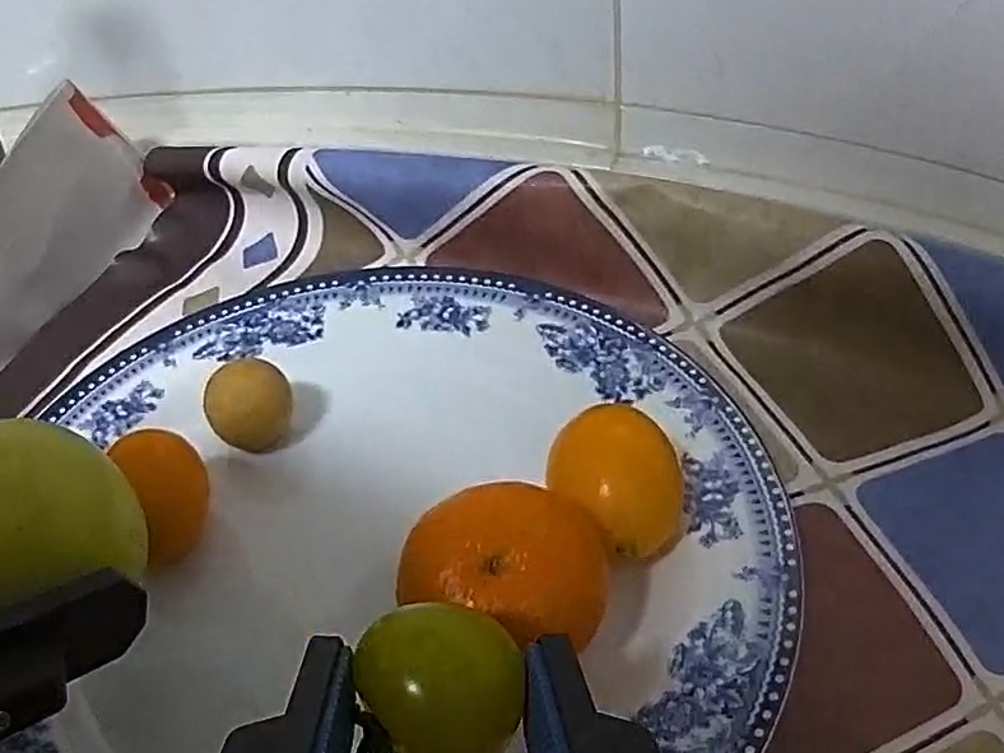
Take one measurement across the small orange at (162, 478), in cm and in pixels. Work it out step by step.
Actual size ~ 3.4 cm
Opposite edges: (143, 428), (192, 552)
Apparent size = sqrt((192 - 143)**2 + (552 - 428)**2) = 133 px
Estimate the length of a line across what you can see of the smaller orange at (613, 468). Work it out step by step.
Actual size ~ 3.6 cm
Opposite edges: (567, 422), (681, 535)
Apparent size = sqrt((681 - 567)**2 + (535 - 422)**2) = 161 px
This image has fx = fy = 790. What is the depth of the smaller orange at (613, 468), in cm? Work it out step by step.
Distance = focal length * actual size / apparent size = 790 * 3.6 / 161 = 17.7 cm
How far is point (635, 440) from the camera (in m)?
0.171
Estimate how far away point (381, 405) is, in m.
0.229
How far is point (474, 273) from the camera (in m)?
0.256
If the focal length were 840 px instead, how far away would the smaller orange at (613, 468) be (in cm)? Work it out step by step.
Distance = focal length * actual size / apparent size = 840 * 3.6 / 161 = 18.8 cm
